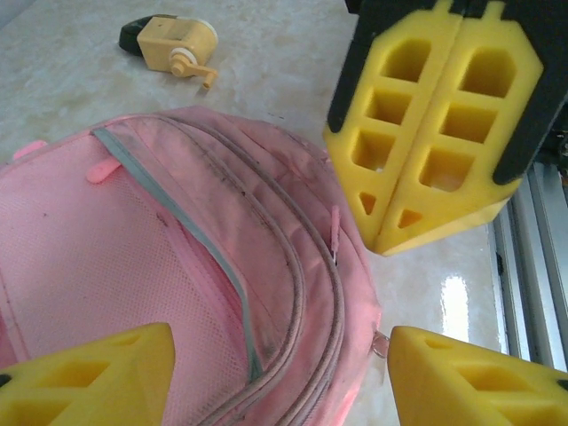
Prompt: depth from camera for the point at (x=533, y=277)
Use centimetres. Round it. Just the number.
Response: 29

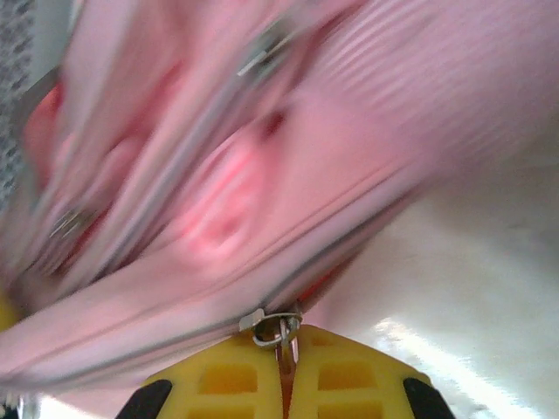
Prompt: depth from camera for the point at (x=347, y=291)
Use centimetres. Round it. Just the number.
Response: 18

